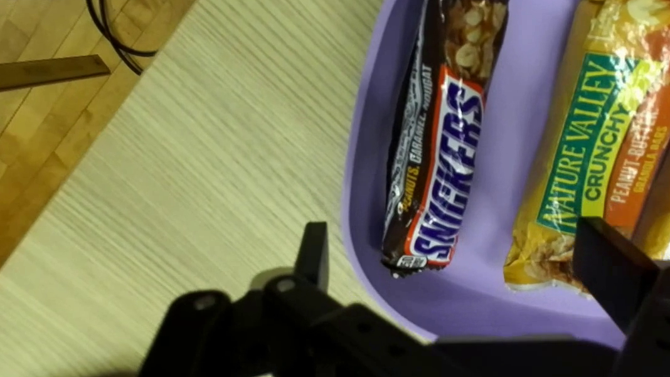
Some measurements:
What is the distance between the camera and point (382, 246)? ~19.5 cm
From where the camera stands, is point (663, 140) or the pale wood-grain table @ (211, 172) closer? point (663, 140)
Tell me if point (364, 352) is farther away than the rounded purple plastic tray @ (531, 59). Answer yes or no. no
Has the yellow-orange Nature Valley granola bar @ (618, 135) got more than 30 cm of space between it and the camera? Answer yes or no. no
